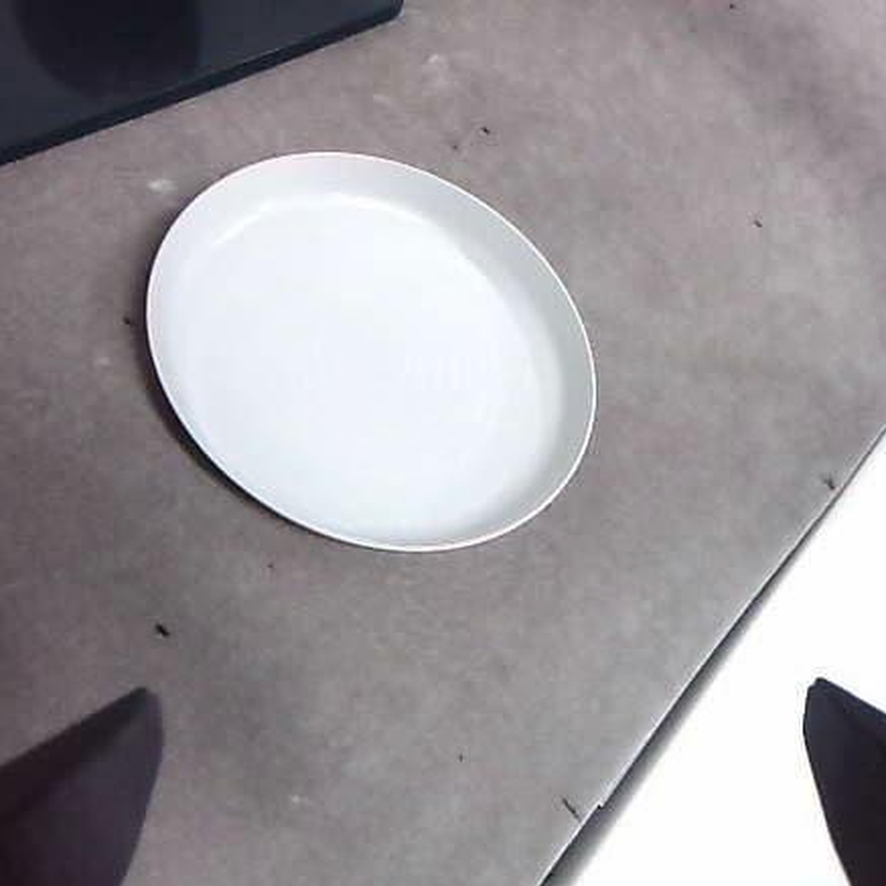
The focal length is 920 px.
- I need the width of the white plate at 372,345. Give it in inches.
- 7.3 inches
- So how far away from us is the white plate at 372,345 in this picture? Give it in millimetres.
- 387 millimetres
